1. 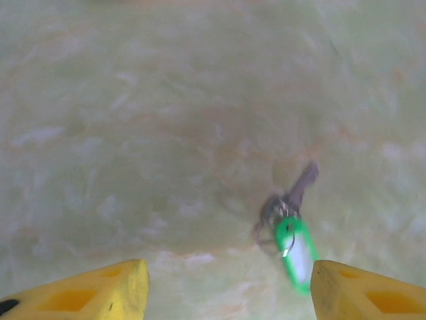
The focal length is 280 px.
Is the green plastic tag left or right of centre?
Right
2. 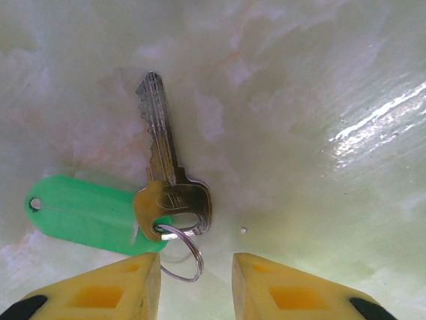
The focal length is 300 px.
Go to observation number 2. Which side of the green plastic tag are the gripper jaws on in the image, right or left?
Right
